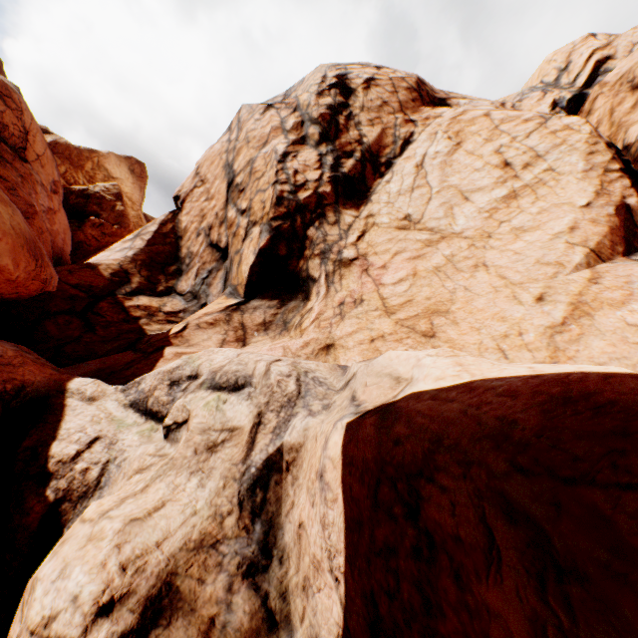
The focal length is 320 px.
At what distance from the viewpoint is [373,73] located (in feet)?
61.9

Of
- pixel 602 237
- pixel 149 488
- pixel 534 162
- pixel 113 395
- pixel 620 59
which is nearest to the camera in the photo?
pixel 149 488

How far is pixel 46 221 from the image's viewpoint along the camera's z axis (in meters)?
22.9

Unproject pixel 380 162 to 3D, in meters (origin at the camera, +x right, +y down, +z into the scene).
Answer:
(3.17, -8.05, 16.47)

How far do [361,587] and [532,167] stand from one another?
15.6 m

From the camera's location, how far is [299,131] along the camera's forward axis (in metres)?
17.3

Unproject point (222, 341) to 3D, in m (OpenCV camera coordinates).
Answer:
(-3.69, 0.86, 12.23)

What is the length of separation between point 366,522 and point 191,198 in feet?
77.3

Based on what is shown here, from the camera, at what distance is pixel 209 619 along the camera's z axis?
2953 mm

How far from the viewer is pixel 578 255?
910 centimetres

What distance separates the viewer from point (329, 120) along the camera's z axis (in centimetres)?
1694

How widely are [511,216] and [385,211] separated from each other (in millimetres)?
5056

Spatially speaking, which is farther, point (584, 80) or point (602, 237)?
point (584, 80)

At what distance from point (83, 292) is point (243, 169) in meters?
10.5

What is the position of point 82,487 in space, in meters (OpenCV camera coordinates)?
(-4.17, 2.98, 5.62)

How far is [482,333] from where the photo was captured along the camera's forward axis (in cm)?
877

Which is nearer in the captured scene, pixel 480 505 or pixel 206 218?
pixel 480 505

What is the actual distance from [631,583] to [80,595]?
3.87 m

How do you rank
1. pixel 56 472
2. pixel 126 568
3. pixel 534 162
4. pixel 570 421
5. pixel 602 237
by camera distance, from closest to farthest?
pixel 570 421 → pixel 126 568 → pixel 56 472 → pixel 602 237 → pixel 534 162

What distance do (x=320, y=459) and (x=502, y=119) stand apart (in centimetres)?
1831

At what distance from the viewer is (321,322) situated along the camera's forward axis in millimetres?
11359

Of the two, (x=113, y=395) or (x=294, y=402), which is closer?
(x=294, y=402)

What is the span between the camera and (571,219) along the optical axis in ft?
33.3
